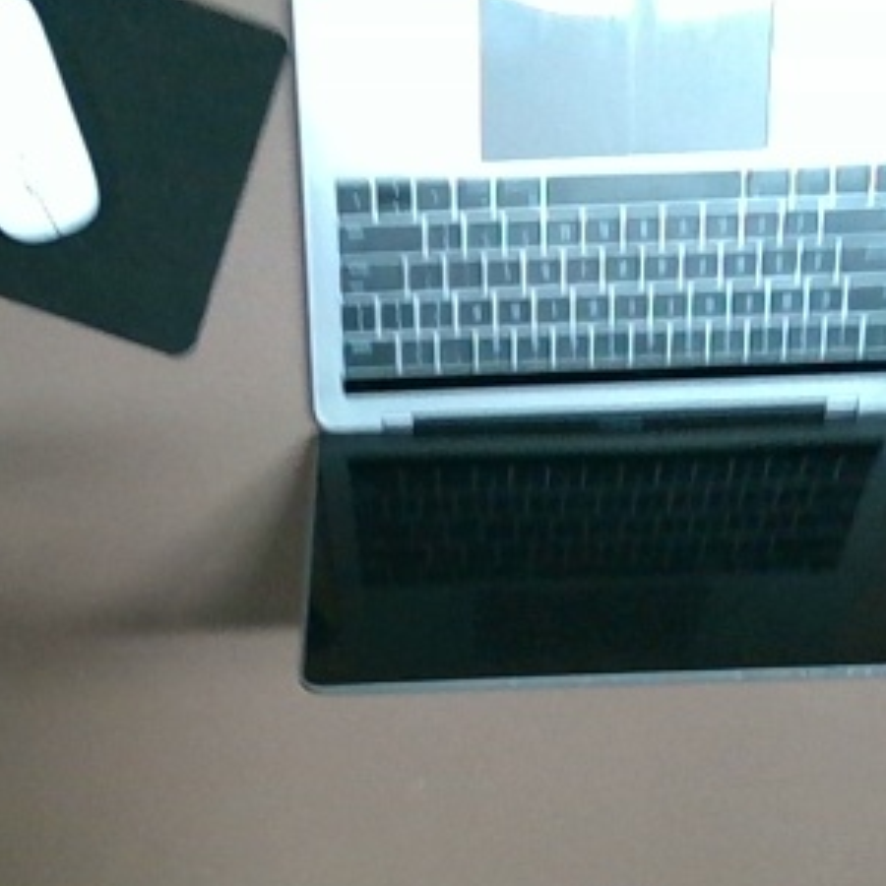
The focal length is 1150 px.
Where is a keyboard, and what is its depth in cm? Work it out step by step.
Position in the image: (671, 273)
Endpoints: (622, 176), (628, 377)
Apparent size = √((628 − 622)² + (377 − 176)²) = 201 px
True size ≈ 9.6 cm
Depth = focal length × true size ÷ apparent size = 1150 × 9.6 ÷ 201 = 54.9 cm
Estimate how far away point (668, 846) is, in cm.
62.9
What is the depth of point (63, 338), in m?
0.570
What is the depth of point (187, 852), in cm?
63.7
